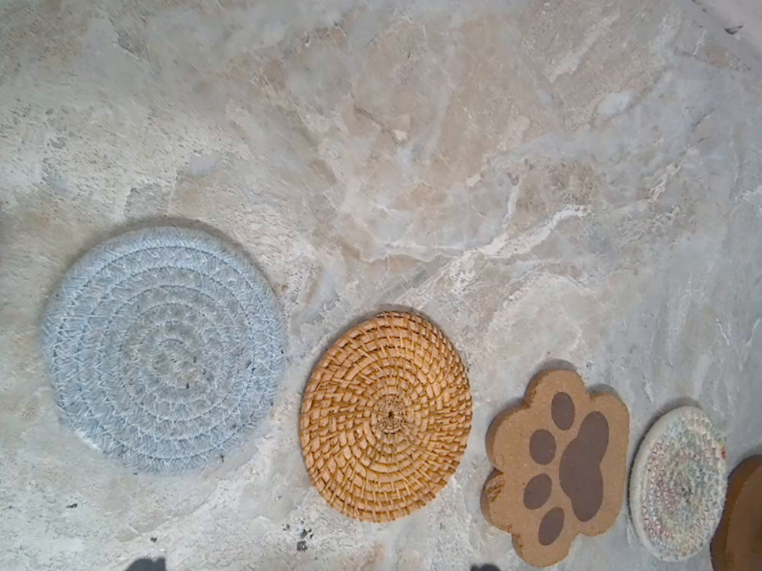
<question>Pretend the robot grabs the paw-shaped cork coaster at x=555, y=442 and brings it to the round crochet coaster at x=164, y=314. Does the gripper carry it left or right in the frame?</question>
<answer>Left</answer>
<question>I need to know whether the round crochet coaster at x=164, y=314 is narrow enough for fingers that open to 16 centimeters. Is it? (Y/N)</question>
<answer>Y</answer>
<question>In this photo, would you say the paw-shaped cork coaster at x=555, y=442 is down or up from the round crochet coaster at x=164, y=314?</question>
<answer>Down</answer>
